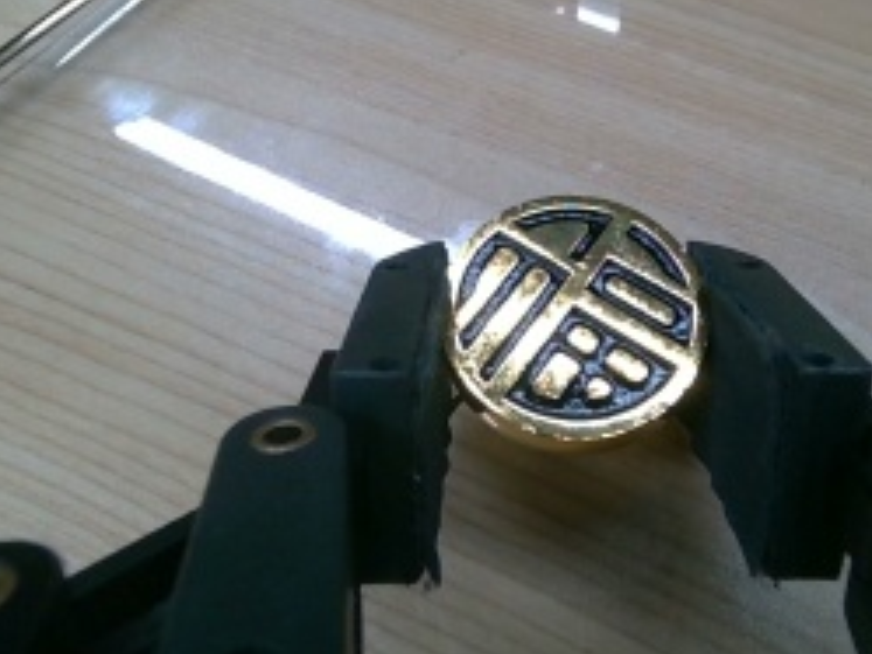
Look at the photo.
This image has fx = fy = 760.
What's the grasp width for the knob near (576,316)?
Approximately 2.8 cm.
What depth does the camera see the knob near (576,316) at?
I'd estimate 8.6 cm.
